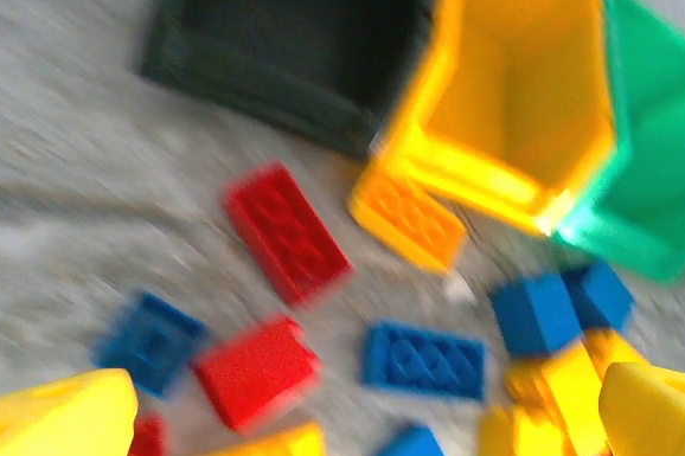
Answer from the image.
Left/right direction to push the black bin seen at (x=294, y=14) to the blue brick seen at (x=424, y=358): right.
Measured along the camera's axes, the move that sends the black bin seen at (x=294, y=14) to where the red brick seen at (x=256, y=371) is comes to 0 centimeters left, 19 centimeters down and 10 centimeters back.
Sliding the blue brick seen at (x=424, y=358) over to the black bin seen at (x=294, y=14) would move it in the image in this vertical direction: up.
